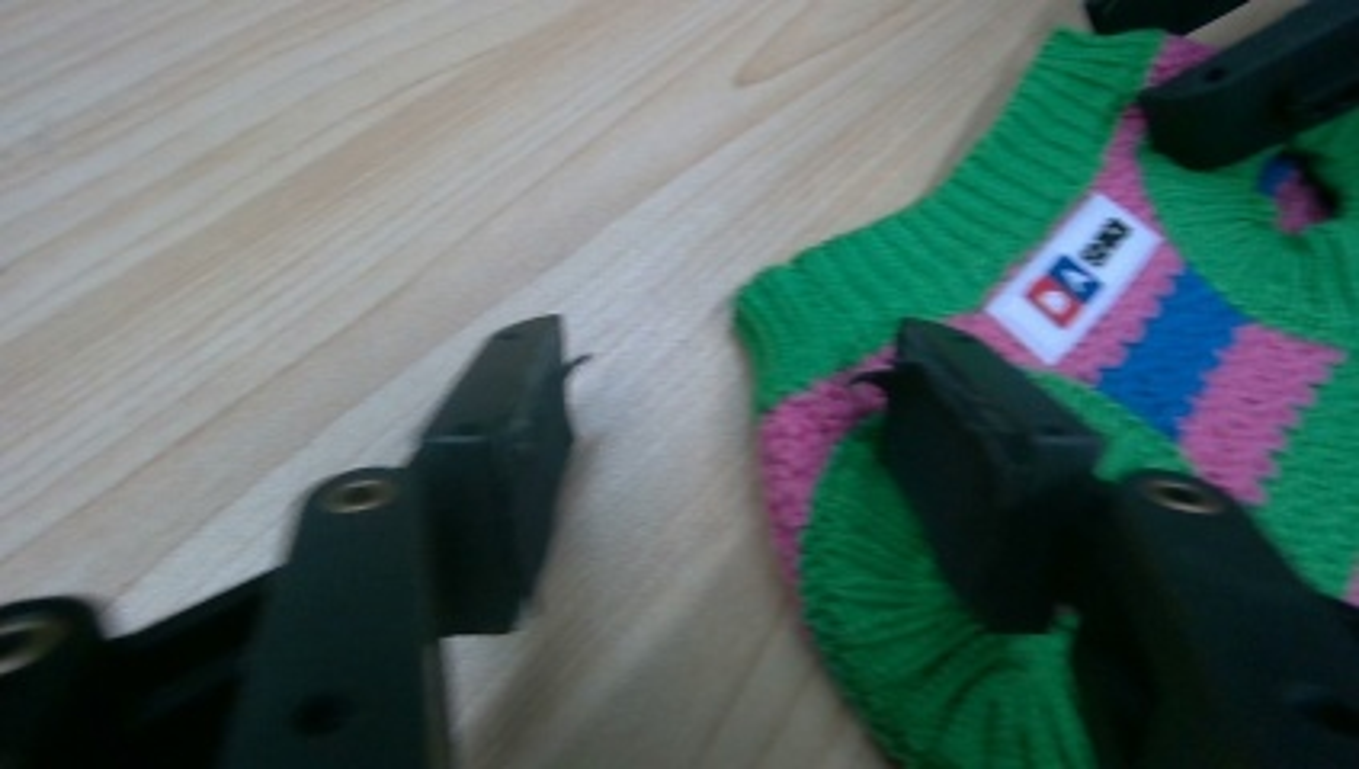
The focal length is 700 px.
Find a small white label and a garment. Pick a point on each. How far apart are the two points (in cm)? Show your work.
Small white label: pixel (1056, 299), depth ≈ 10.5 cm
Garment: pixel (1209, 373), depth ≈ 10.4 cm
Gap across the image ≈ 2.5 cm
Depth gap = 10.5 - 10.4 = 0.1 cm
Distance = sqrt(gap across the image^2 + depth gap^2) = sqrt(2.5^2 + 0.1^2) = 2.5 cm
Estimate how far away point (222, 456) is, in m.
0.104
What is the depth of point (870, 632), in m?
0.083
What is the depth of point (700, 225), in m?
0.131
